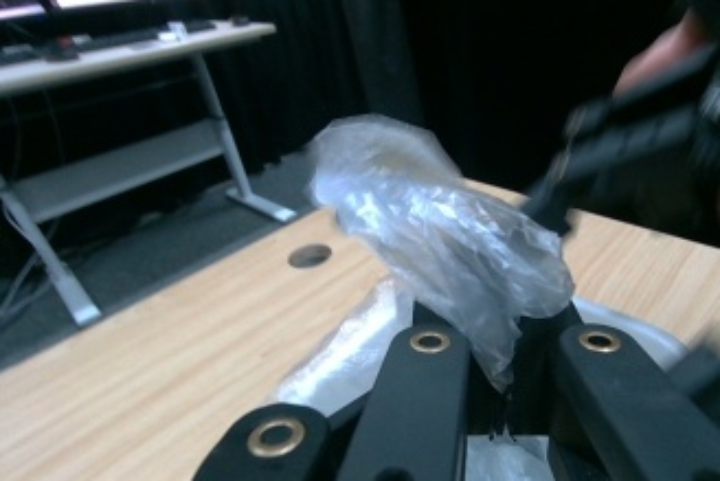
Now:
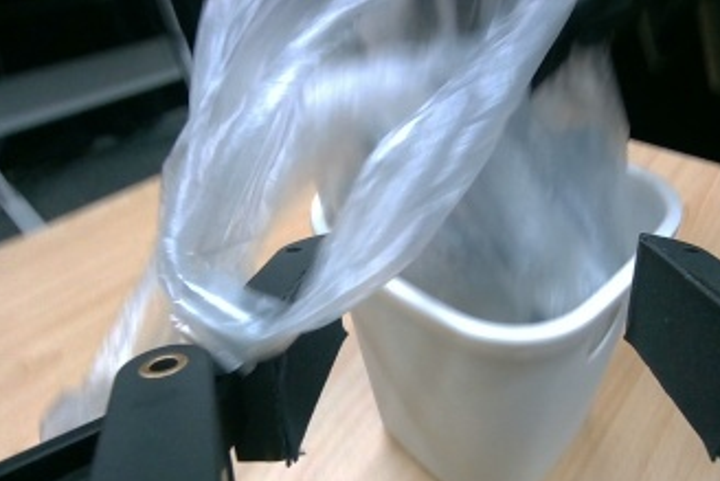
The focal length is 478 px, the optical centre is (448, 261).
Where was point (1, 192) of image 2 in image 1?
[53, 270]
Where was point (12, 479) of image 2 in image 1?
on the gripper
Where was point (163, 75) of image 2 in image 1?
[207, 154]
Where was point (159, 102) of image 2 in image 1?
[202, 178]
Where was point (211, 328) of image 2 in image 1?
moved
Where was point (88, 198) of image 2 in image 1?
[131, 274]
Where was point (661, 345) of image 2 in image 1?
on the gripper
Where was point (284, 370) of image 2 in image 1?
on the gripper
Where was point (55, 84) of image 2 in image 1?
[109, 169]
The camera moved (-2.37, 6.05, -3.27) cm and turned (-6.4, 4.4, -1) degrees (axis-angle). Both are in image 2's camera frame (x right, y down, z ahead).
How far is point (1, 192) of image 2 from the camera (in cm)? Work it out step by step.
In image 1: (53, 270)
Lens distortion: small
Corrected for the turn = (53, 270) rotated by (6.4, -4.4, 1) degrees = (-15, 207)
Parallax in x = -15 - 1 = -16 px
Pixels from centre = -15 - 448 = -463 px
Depth = (focal length * move right - pixels from centre * move ahead) / parallax = (478 * (-2.37) - (-463) * (-3.27)) / (-16) = (-1132.86 - 1514.01) / (-16) = -2646.87 / (-16) = 165.4 cm
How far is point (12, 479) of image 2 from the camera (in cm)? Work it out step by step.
In image 1: it moves with the camera, so can't triangulate
Depth ≈ 5.8 cm
